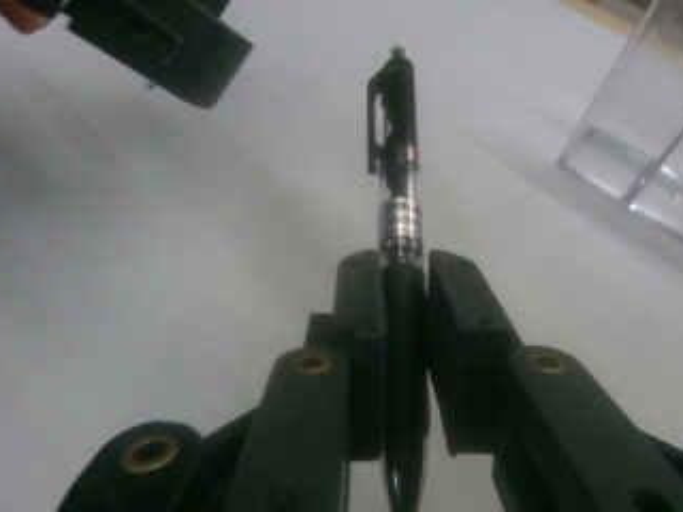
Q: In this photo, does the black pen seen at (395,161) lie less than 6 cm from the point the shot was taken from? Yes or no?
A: No.
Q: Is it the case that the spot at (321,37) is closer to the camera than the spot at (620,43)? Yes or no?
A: Yes.
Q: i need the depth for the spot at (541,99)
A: 30 cm.
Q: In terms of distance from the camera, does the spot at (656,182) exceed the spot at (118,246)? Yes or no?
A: Yes.
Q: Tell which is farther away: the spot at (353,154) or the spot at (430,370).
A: The spot at (353,154).
